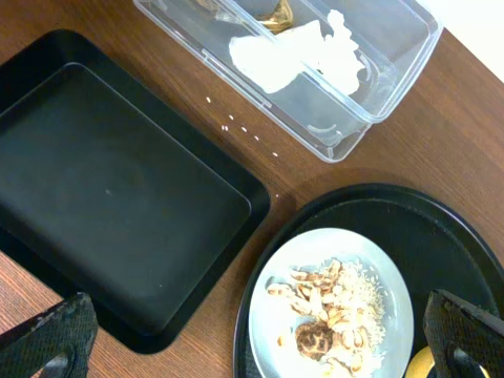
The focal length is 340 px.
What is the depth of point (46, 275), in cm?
29.7
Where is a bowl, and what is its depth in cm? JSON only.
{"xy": [323, 245], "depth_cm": 37.2}
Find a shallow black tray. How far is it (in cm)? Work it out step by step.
Position in the image: (75, 171)
Endpoints: (22, 265), (151, 94)
Size in the image = √((151 − 22)² + (265 − 94)²) = 214 px
Real size ≈ 19.5 cm
Depth = focal length × real size ÷ size in the image = 340 × 19.5 ÷ 214 = 31.0 cm
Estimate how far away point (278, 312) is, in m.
0.342
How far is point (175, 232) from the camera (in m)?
0.343
